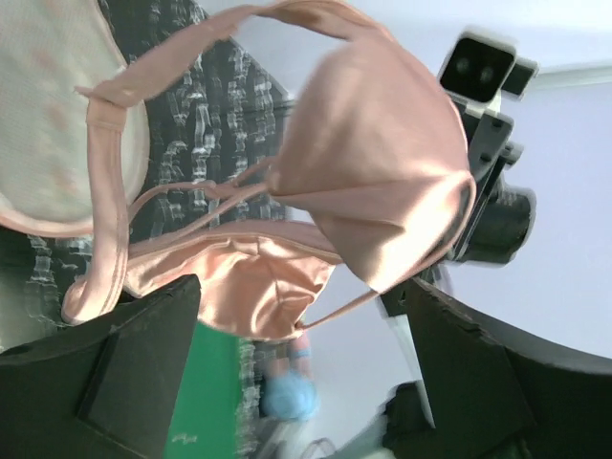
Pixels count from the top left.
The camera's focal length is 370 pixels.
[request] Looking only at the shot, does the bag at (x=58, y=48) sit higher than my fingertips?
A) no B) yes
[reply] B
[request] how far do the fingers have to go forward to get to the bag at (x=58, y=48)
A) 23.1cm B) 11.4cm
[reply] A
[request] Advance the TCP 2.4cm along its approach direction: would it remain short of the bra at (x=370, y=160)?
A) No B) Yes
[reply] B
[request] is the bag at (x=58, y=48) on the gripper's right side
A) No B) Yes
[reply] A
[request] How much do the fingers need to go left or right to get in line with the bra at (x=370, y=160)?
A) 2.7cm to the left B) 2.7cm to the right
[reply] B
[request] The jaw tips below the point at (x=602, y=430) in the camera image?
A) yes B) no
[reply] B
